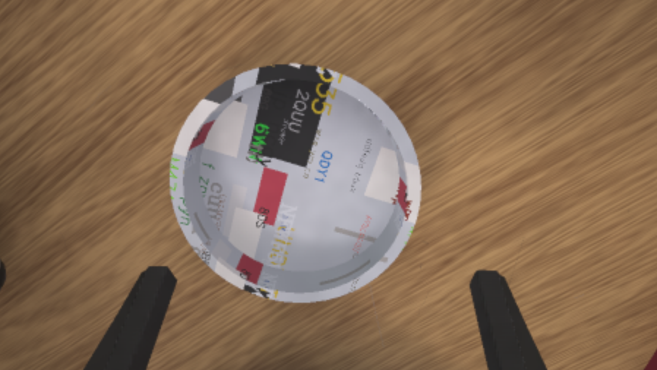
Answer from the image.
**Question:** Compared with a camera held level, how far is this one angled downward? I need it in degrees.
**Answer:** 73

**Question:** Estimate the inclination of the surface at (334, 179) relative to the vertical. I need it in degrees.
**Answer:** 90

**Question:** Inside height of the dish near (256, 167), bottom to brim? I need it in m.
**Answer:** 0.015

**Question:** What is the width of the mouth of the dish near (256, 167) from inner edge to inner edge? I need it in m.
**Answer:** 0.076

